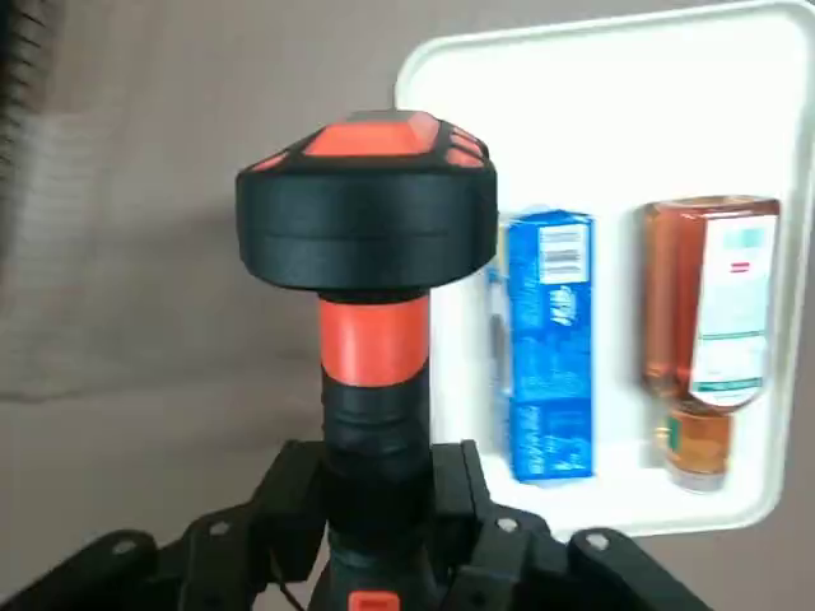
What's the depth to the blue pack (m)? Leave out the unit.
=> 0.308
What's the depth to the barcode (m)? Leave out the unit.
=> 0.288
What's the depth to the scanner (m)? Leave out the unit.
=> 0.085
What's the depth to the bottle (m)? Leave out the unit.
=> 0.290
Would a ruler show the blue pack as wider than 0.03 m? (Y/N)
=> Y
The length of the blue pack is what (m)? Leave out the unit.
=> 0.175
